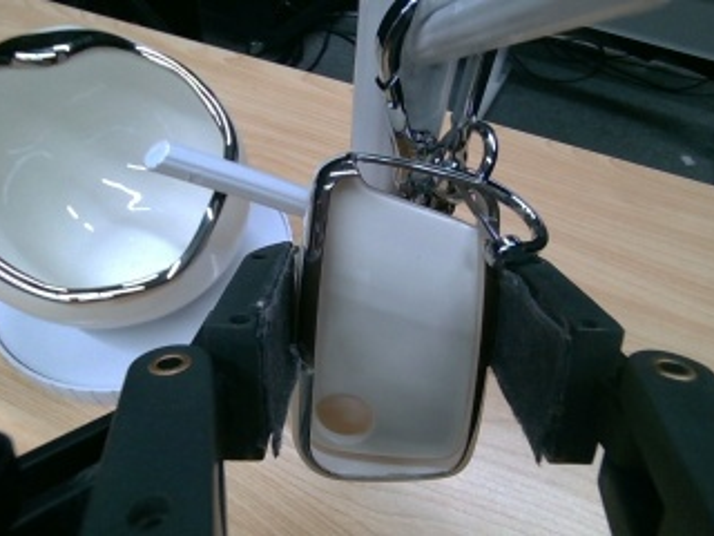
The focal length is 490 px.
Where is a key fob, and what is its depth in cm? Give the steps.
Position in the image: (393, 266)
Opposite edges: (300, 315), (483, 324)
Size in pixels = √((483 - 300)² + (324 - 315)²) = 183 px
Real size ≈ 3.4 cm
Distance from the camera = focal length · real size / size in pixels = 490 · 3.4 / 183 = 9.1 cm
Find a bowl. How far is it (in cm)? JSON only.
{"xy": [94, 240], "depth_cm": 26.0}
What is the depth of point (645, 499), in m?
0.06
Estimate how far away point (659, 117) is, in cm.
149.1
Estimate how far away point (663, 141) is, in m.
1.41
